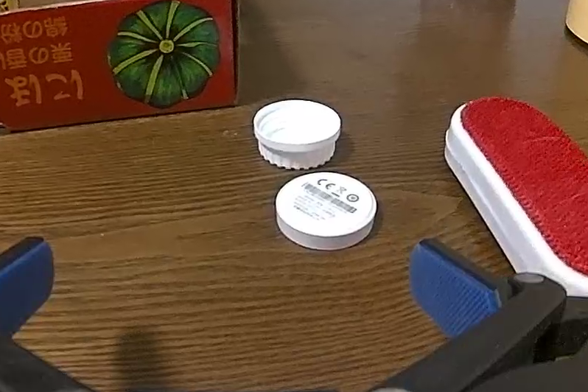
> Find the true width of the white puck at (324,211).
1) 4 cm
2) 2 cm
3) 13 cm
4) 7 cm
1
